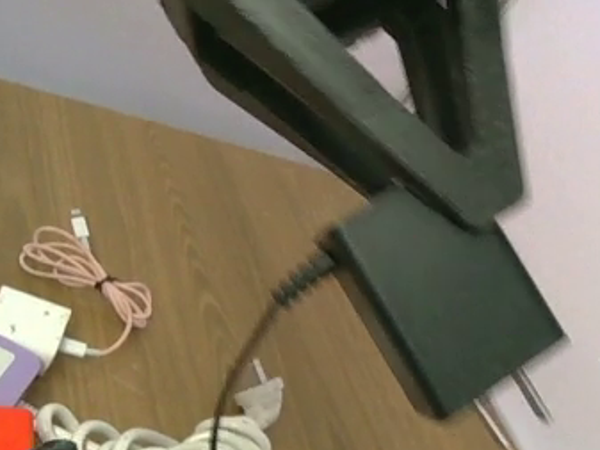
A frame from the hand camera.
<question>I want to know how far the spot at (593,36) is from the camera.
Options: 54.4 in | 26.5 in</question>
<answer>26.5 in</answer>
<question>Please tell me the depth of the spot at (111,338) as seen from the camera.
Options: 10.7 in | 19.1 in | 34.0 in</question>
<answer>19.1 in</answer>
<question>Out of the spot at (597,424) and the spot at (485,233), which one is the farther away?
Options: the spot at (597,424) | the spot at (485,233)</question>
<answer>the spot at (597,424)</answer>
<question>How far off is the spot at (440,114) from whoever took this picture?
Options: 6.9 in | 12.3 in | 39.1 in | 21.9 in</question>
<answer>6.9 in</answer>
<question>depth from camera for the spot at (360,29)
Options: 14.9 in | 7.3 in</question>
<answer>7.3 in</answer>
<question>From where this photo was taken, how far away is the spot at (70,157)?
Options: 23.8 in | 13.7 in | 41.3 in</question>
<answer>23.8 in</answer>
